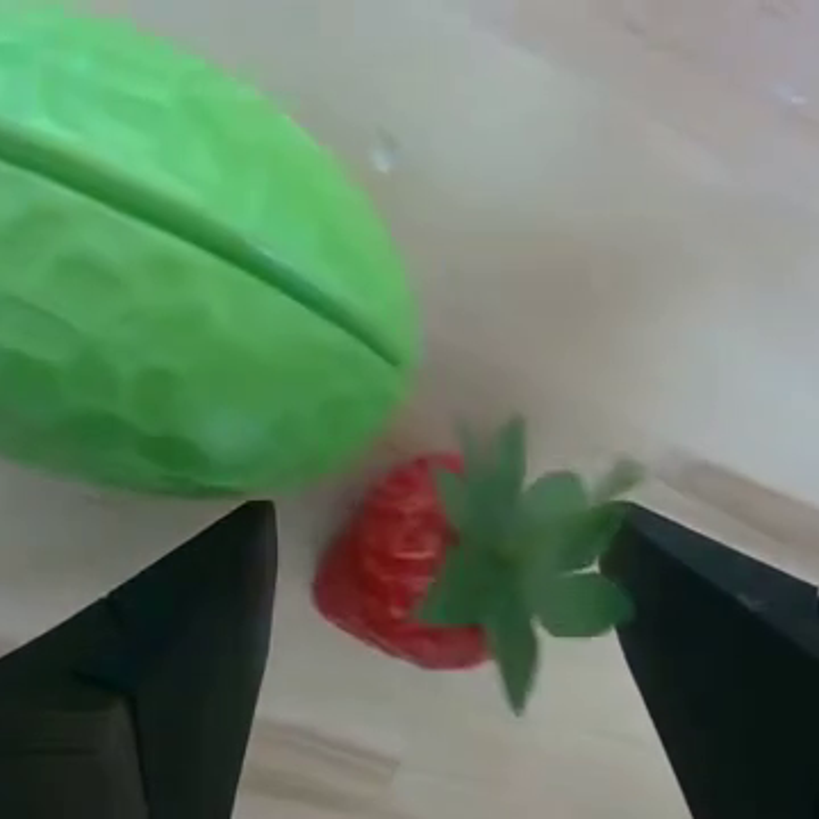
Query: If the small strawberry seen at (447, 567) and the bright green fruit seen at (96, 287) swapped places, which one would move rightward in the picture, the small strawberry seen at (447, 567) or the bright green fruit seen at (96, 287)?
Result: the bright green fruit
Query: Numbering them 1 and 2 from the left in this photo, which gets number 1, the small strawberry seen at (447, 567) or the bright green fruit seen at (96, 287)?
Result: the bright green fruit
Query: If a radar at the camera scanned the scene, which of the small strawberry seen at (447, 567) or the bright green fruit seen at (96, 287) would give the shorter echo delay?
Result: the bright green fruit
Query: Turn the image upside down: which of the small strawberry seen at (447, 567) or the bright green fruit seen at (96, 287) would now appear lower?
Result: the bright green fruit
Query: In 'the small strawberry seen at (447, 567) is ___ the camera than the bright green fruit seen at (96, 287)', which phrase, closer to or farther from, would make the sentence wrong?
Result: closer to
